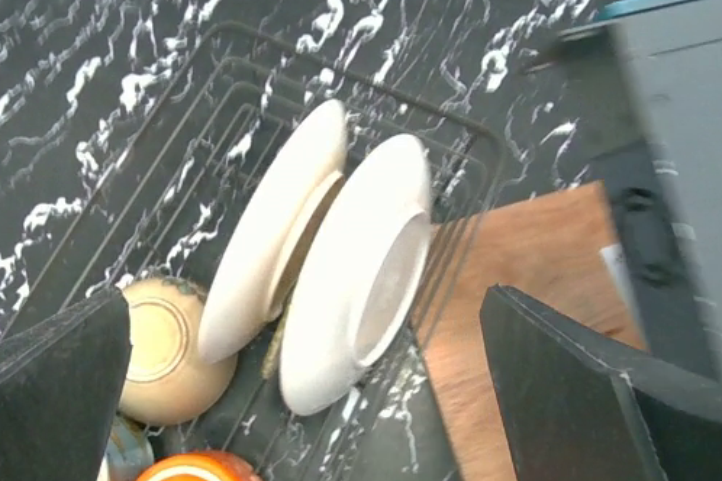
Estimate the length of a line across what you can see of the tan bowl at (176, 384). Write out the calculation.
Real size ≈ 10.3 cm
Opposite edges: (176, 423), (181, 278)
Apparent size = √((181 − 176)² + (423 − 278)²) = 145 px
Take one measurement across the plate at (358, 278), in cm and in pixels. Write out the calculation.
Real size ≈ 18.9 cm
Opposite edges: (302, 414), (418, 139)
Apparent size = √((418 − 302)² + (414 − 139)²) = 298 px
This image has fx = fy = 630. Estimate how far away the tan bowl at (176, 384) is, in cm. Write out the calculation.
Distance from the camera = focal length × real size / apparent size = 630 × 10.3 / 145 = 44.8 cm
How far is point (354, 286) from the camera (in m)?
0.360
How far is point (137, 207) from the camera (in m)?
0.565
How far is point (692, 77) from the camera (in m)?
0.205
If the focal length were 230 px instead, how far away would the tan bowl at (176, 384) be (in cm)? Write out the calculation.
Distance from the camera = focal length × real size / apparent size = 230 × 10.3 / 145 = 16.3 cm
